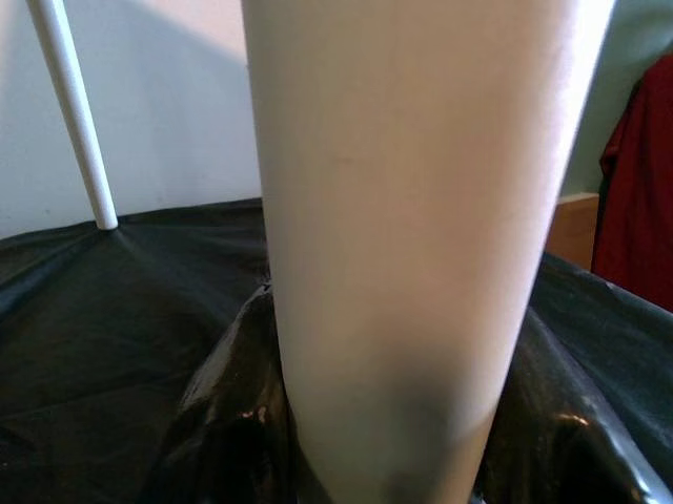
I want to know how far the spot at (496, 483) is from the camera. 6.4 centimetres.
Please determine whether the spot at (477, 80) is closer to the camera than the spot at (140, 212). Yes.
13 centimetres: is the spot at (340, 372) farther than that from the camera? No.
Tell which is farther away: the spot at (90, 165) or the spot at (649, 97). The spot at (649, 97).
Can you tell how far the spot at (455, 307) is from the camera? 5.3 centimetres.
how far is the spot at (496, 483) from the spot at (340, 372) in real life 3.2 centimetres.
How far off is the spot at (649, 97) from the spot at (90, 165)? 107.2 centimetres.
